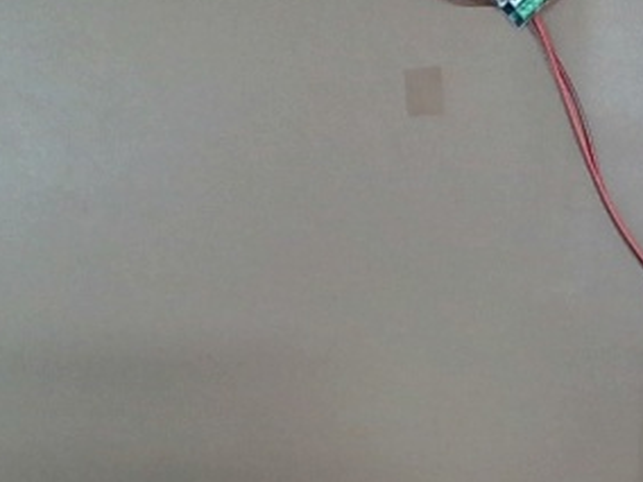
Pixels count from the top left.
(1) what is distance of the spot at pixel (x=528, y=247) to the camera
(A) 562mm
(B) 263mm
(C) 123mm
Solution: A
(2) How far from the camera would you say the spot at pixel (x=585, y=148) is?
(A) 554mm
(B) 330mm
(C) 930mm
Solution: A
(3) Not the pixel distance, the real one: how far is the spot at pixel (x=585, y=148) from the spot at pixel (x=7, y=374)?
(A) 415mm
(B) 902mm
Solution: A
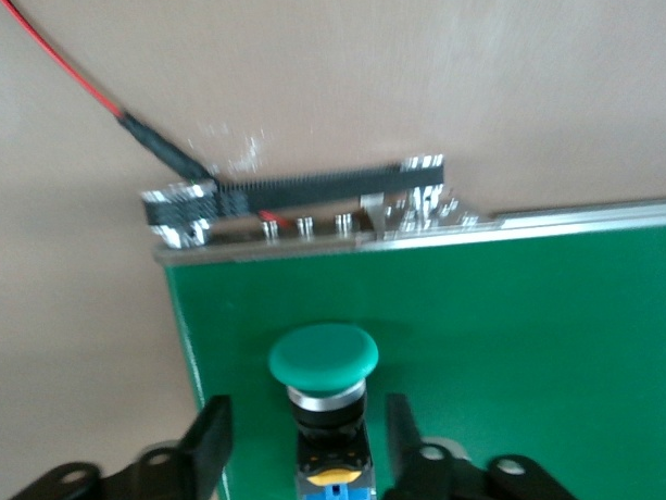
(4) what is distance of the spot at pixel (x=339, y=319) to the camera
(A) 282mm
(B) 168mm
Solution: B
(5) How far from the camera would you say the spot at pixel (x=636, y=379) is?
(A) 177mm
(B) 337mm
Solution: A
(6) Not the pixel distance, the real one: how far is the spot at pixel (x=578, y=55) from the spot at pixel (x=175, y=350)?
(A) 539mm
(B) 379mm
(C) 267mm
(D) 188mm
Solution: C
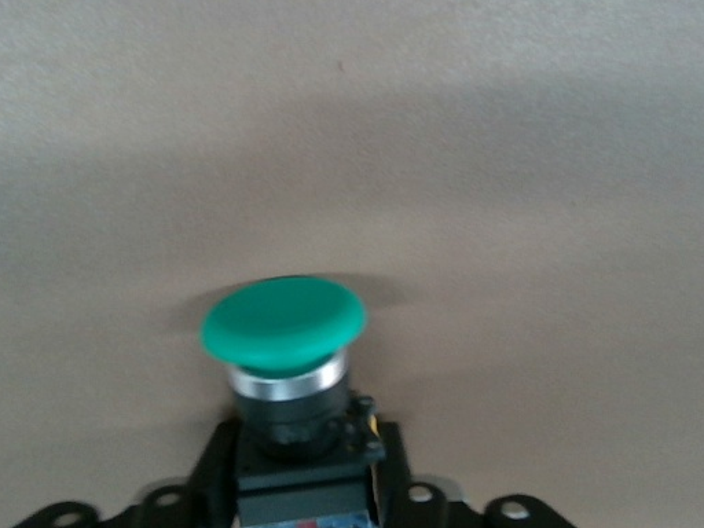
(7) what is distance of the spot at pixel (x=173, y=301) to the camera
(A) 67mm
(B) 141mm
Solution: B
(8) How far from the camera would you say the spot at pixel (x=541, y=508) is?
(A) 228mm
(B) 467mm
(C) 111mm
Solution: C
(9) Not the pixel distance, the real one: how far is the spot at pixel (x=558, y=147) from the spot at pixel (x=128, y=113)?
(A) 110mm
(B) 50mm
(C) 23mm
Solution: A
